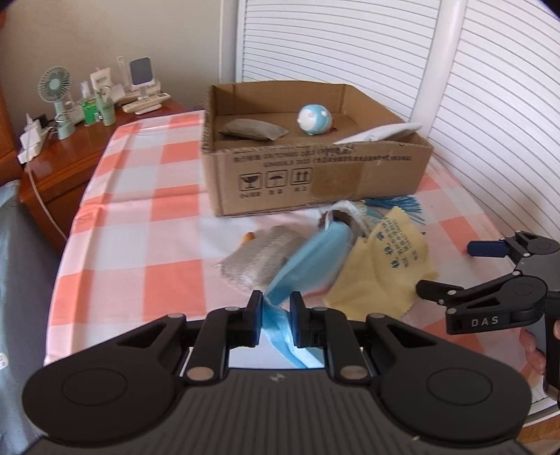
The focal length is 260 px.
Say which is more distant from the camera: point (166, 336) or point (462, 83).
Point (462, 83)

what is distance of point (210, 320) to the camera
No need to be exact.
4 inches

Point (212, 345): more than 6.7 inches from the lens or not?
Nope

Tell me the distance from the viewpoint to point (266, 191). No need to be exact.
10 inches

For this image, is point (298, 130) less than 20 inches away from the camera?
Yep

